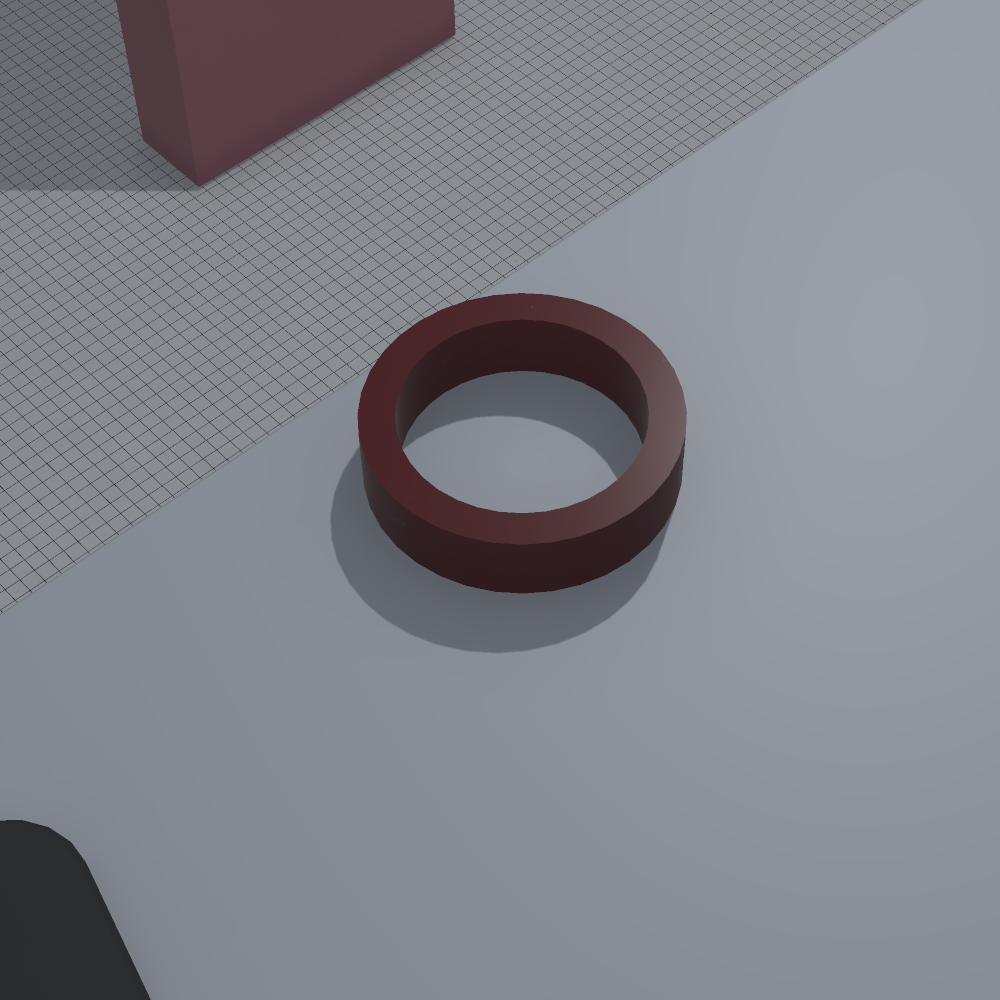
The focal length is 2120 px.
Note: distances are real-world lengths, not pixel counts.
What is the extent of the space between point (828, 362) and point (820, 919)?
19.7 centimetres

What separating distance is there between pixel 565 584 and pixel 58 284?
1019mm

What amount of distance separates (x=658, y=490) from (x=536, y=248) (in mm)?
980

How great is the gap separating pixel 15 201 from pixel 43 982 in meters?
1.16

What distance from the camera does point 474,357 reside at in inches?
26.30

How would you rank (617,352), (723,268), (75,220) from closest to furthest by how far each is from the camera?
(617,352), (723,268), (75,220)

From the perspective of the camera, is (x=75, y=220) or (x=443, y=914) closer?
(x=443, y=914)

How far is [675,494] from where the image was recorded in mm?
638

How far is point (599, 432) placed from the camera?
0.66 m

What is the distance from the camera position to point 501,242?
158.5 cm

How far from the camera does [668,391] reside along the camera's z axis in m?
0.64

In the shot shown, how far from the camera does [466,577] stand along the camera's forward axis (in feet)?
2.04

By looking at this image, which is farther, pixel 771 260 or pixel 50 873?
pixel 771 260

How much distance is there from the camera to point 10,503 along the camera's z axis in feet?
4.72

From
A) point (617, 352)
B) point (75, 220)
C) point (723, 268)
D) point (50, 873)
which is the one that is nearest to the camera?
point (50, 873)

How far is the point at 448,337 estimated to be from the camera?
65.5 cm

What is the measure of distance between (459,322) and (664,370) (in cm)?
6.6

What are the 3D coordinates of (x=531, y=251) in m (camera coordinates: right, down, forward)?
(0.023, -0.185, 1.578)

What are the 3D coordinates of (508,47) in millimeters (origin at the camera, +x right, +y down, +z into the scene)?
(7, -367, 1721)

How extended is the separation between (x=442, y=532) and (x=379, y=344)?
0.92 m

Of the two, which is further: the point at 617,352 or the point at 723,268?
the point at 723,268

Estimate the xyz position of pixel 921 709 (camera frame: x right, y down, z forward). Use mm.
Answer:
(119, 59, 597)

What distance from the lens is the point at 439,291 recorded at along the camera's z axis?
1554mm
